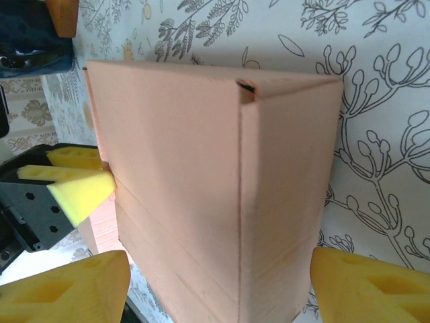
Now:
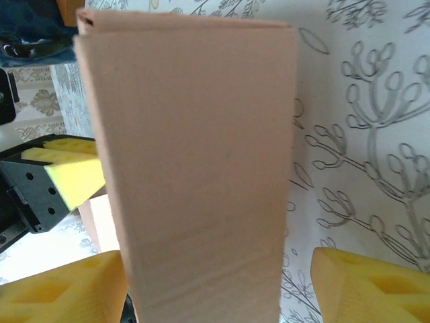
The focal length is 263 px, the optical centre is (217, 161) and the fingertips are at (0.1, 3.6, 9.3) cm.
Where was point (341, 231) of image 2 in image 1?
[324, 212]
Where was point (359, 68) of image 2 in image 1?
[329, 67]
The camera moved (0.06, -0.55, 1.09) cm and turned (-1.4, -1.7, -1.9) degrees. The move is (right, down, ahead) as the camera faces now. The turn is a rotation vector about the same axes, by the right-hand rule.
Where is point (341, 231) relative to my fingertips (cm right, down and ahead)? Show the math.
Match in image 1: (324, 212)
Lens distortion: small
With the camera's turn undone = (324, 212) rotated by (1.4, 1.7, 1.9) degrees = (331, 210)
Parallax in y = 210 - 231 = -21 px
Pixels from centre = 210 - 161 = 49 px
Depth = (focal length * move down - pixels from centre * move ahead) / parallax = (263 * (-0.55) - 49 * 1.09) / (-21) = (-144.65 - 53.41) / (-21) = -198.06 / (-21) = 9.4 cm
Right of the camera = (x - centre x) * depth / focal length = (341 - 217) * 9.4 / 263 = 4.4 cm
Down from the camera = (y - centre y) * depth / focal length = (231 - 161) * 9.4 / 263 = 2.5 cm
From the fingertips = (right, down, depth) - fingertips = (4.4, 2.5, 9.4) - (0.1, 3.6, 9.3) = (4.3, -1.1, 0.1) cm
Would the fingertips close on that exact spot? maybe
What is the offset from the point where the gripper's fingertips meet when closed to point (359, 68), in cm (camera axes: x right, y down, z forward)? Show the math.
Match in image 1: (329, 67)
Lens distortion: small
With the camera's turn undone = (329, 67) rotated by (1.4, 1.7, 1.9) degrees = (343, 62)
Parallax in x = 343 - 359 = -16 px
Pixels from centre = 343 - 217 = 126 px
Depth = (focal length * move right - pixels from centre * move ahead) / parallax = (263 * 0.06 - 126 * 1.09) / (-16) = (15.78 - 137.34) / (-16) = -121.56 / (-16) = 7.6 cm
Right of the camera = (x - centre x) * depth / focal length = (359 - 217) * 7.6 / 263 = 4.1 cm
Down from the camera = (y - centre y) * depth / focal length = (68 - 161) * 7.6 / 263 = -2.7 cm
From the fingertips = (right, down, depth) - fingertips = (4.1, -2.7, 7.6) - (0.1, 3.6, 9.3) = (4.0, -6.3, -1.7) cm
Would the fingertips close on that exact spot? no
